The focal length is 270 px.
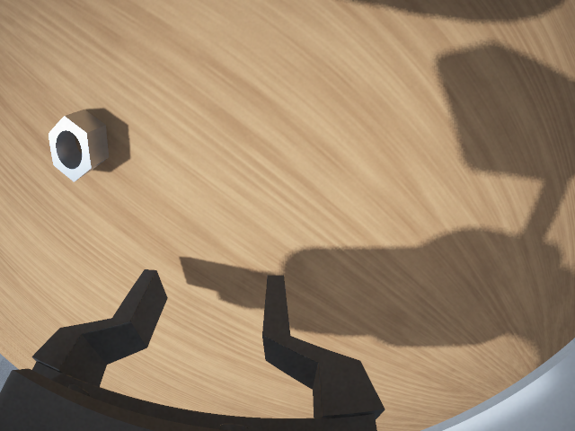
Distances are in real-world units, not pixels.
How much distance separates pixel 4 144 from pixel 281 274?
5.54 inches

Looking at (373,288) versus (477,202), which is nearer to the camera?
(477,202)

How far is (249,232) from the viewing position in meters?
0.087

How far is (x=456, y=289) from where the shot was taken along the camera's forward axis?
10.0 centimetres

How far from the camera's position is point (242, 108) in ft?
0.221

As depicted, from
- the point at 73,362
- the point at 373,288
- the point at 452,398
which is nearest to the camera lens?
the point at 73,362

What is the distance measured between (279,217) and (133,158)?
0.051m

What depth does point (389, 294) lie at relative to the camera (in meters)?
0.100

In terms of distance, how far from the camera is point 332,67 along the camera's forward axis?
61 millimetres

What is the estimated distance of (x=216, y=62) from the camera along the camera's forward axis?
0.061 metres

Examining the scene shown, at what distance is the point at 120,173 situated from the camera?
0.078 meters

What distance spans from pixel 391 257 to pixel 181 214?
0.074 meters

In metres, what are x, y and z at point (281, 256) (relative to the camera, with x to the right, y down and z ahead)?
(-0.002, 0.014, 0.092)

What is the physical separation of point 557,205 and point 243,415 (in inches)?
10.33

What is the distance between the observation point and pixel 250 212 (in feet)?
0.273

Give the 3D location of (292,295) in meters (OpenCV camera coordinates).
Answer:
(0.002, 0.031, 0.102)

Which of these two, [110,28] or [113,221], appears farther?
[113,221]
